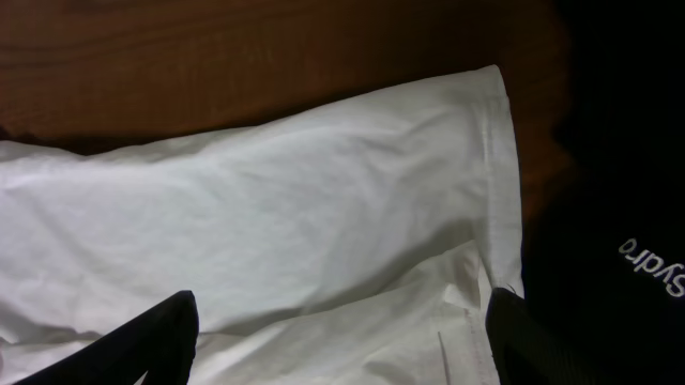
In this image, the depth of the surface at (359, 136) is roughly 240mm.
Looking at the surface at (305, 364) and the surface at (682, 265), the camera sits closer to the surface at (682, 265).
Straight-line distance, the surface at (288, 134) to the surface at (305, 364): 167mm.
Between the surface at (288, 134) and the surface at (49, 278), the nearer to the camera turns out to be the surface at (288, 134).
